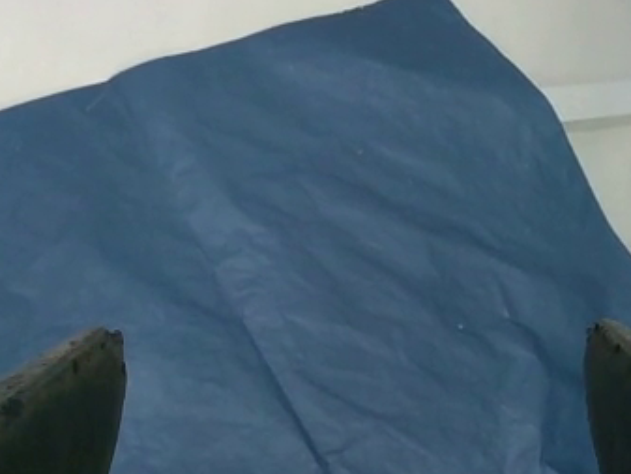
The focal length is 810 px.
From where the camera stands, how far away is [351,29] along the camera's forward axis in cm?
56.3

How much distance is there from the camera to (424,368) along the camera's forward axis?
48.1cm

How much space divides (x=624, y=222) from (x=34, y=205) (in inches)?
15.59

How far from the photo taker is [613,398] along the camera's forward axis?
127 millimetres

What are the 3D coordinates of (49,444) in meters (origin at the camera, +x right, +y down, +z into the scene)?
(-0.037, 0.029, 0.114)

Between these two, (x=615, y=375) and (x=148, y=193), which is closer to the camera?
(x=615, y=375)

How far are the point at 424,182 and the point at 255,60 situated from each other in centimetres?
13.6

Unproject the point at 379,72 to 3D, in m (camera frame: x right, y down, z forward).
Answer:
(0.044, -0.112, 0.551)

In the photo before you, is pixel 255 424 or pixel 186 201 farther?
pixel 186 201

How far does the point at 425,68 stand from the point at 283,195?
148mm

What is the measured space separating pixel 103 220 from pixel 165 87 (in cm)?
9.7

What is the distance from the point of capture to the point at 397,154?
53.6cm

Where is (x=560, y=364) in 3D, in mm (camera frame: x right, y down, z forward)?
(157, 81, 509)

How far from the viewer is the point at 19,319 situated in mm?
425

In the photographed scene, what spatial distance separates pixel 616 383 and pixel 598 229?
452mm

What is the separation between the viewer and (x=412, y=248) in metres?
0.512

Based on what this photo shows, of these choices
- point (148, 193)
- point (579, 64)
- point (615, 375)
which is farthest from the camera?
point (579, 64)

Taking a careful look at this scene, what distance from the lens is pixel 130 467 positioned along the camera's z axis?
413mm

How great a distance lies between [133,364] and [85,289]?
0.159 feet

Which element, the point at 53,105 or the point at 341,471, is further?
the point at 53,105

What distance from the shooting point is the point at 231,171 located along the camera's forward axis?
493 mm

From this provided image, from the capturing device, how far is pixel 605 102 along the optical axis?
0.592 meters

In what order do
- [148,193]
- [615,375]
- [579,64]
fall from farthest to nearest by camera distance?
[579,64], [148,193], [615,375]
